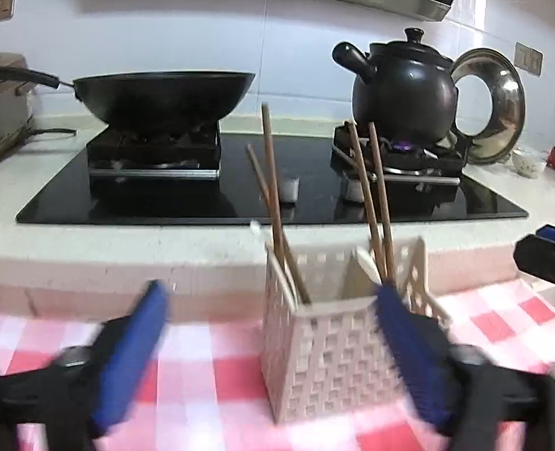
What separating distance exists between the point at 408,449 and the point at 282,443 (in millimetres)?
114

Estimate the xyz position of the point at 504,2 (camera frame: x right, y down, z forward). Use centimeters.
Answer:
(79.1, -74.2, 83.7)

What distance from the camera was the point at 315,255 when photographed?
29.1 cm

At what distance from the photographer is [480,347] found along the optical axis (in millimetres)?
374

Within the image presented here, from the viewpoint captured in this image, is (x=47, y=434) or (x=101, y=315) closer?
(x=47, y=434)

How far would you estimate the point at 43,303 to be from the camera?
1.125ft

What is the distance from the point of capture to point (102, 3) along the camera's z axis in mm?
655

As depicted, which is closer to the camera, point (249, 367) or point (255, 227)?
point (249, 367)

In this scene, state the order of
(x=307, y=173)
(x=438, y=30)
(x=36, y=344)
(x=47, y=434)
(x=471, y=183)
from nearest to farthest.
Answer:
1. (x=47, y=434)
2. (x=36, y=344)
3. (x=307, y=173)
4. (x=471, y=183)
5. (x=438, y=30)

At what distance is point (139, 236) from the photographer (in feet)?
1.19

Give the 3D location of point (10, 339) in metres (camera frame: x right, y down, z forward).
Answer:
(-0.302, 0.139, 0.303)

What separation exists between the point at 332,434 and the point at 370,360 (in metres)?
0.09

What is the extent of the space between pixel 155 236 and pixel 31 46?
0.73 metres

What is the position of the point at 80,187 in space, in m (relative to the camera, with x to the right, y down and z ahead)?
(-0.280, -0.049, 0.445)

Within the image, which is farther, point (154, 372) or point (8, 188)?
point (8, 188)

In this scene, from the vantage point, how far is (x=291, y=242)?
389 millimetres

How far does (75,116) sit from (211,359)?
744 mm

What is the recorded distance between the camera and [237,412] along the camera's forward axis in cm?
28.9

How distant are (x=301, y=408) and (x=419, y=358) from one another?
8.70 inches

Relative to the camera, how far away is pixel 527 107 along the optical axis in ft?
3.41

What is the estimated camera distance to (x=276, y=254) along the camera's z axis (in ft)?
0.86

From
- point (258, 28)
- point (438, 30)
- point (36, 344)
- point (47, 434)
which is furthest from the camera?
point (438, 30)

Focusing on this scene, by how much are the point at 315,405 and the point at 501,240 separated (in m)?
0.36
